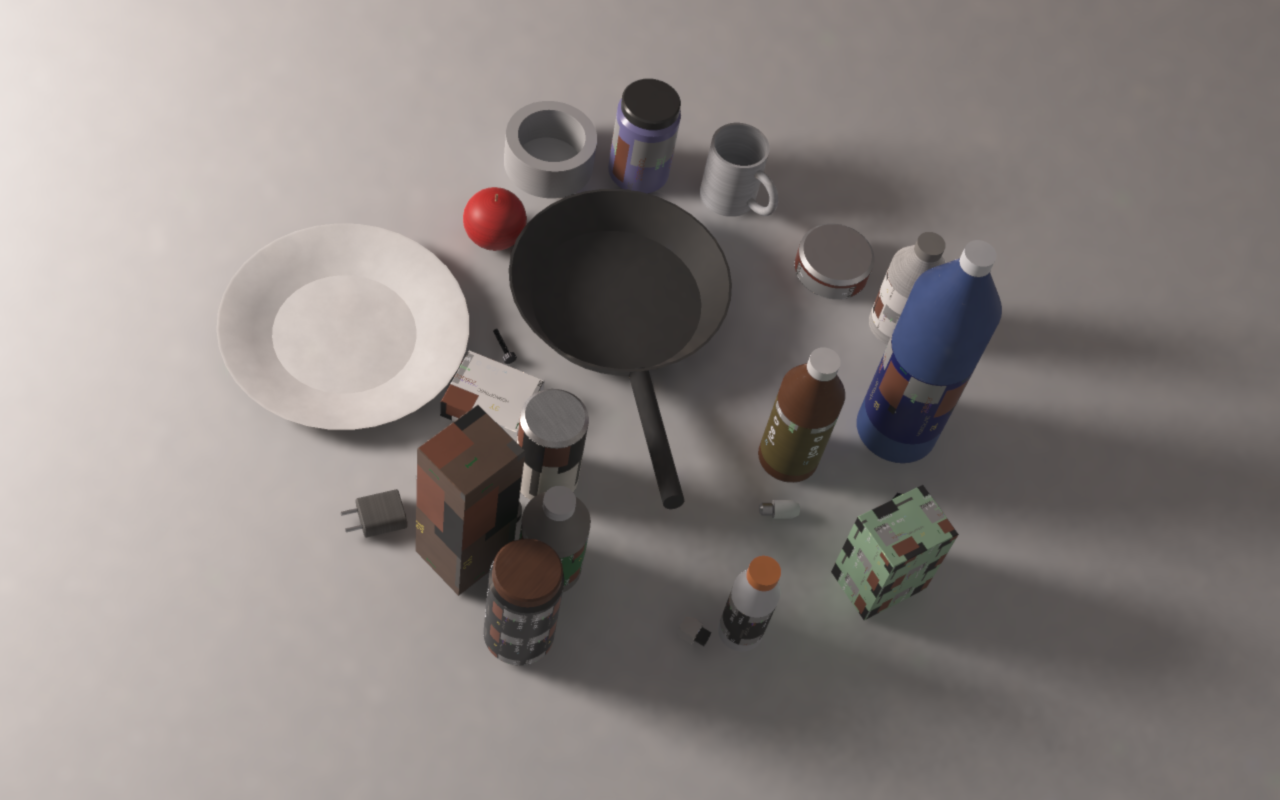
- Work out which of the jar seen at (644, 135) and pixel (530, 552) is closer to the camera.
- pixel (530, 552)
- What's the camera's distance to the can seen at (834, 261)? Round it. Write numbers in words.
- one hundred eighty-eight centimetres
- Range to the bottle seen at (559, 528)? Round it. Write numbers in words.
- one hundred fifty-eight centimetres
- i need the depth for the plate seen at (342, 326)
Round it. Write numbers in words.
- one hundred eighty centimetres
- If I drew a straight line from the bottle seen at (559, 528) to the plate seen at (342, 326), how long would it be? Round it. Write numbers in words.
- thirty-eight centimetres
- Quick one: pixel (1271, 285) or pixel (565, 518), which is farther out from the camera?
- pixel (1271, 285)
- Straight-line distance, the can seen at (834, 261) to the jar seen at (644, 135)? Round it. Write numbers in words.
- twenty-five centimetres
- how far apart pixel (549, 301) and pixel (1271, 285)
Round it. Write numbers in words.
- eighty-four centimetres
